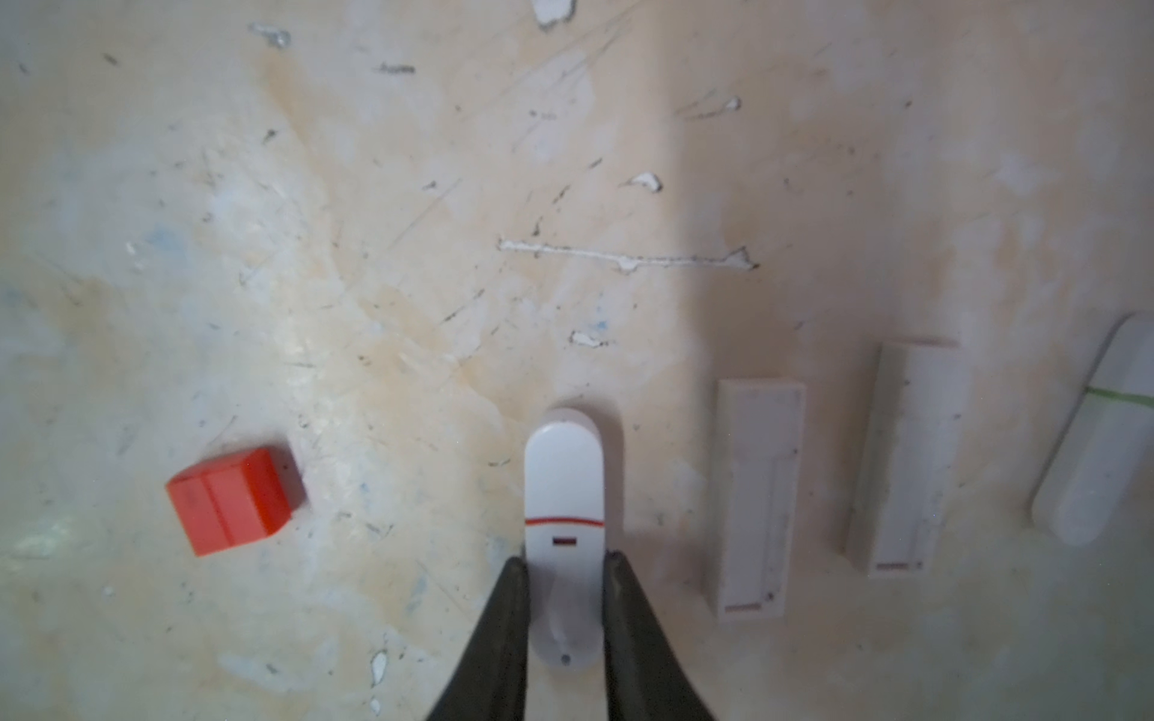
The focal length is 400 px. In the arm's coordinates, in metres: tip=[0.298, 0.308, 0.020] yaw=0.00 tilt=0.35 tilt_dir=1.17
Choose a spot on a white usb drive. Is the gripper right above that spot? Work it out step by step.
White usb drive: at (565, 486)
Where the gripper would land: (565, 577)
Gap right in the image: about -0.001 m
Gap up in the image: about 0.023 m
Image right, in the arm's axes = (cos(yaw), sin(yaw)) = (cos(0.00), sin(0.00)) = (1.000, 0.000)
Image up, in the arm's axes = (-sin(yaw), cos(yaw)) = (0.000, 1.000)
Move = gap right * image right + gap up * image up = -0.001 * (1.000, 0.000) + 0.023 * (0.000, 1.000) = (-0.001, 0.023) m
Target = tip + move = (0.298, 0.308) + (-0.001, 0.023) = (0.297, 0.331) m
Distance to move = sqrt((-0.001)^2 + 0.023^2) = 0.023 m
Lined up (within 0.02 m)? 0.023 >= 0.02, so no
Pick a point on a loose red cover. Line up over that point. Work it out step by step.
Loose red cover: at (234, 499)
Where the gripper would land: (565, 577)
Gap right in the image: about -0.069 m
Gap up in the image: about 0.022 m
Image right, in the arm's axes = (cos(yaw), sin(yaw)) = (cos(0.00), sin(0.00)) = (1.000, 0.000)
Image up, in the arm's axes = (-sin(yaw), cos(yaw)) = (0.000, 1.000)
Move = gap right * image right + gap up * image up = -0.069 * (1.000, 0.000) + 0.022 * (0.000, 1.000) = (-0.069, 0.022) m
Target = tip + move = (0.298, 0.308) + (-0.069, 0.022) = (0.229, 0.330) m
Distance to move = sqrt((-0.069)^2 + 0.022^2) = 0.072 m
Lined up to begin with (within 0.02 m)? 0.072 >= 0.02, so no
